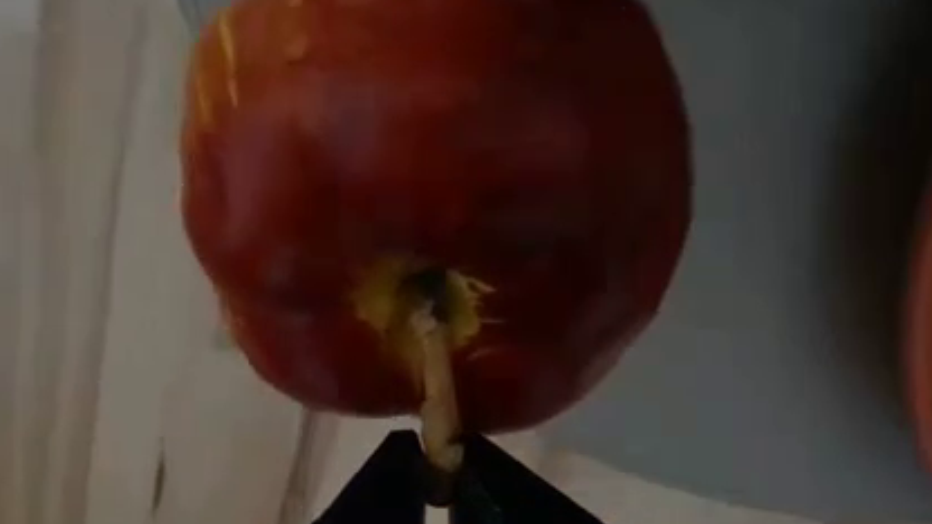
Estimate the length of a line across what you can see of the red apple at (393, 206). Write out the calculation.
True size ≈ 6.6 cm
Edges: (182, 206), (691, 206)
Size in pixels = 691 - 182 = 509 px
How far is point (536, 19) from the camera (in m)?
0.082
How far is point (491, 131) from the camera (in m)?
0.081
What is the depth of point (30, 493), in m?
0.232
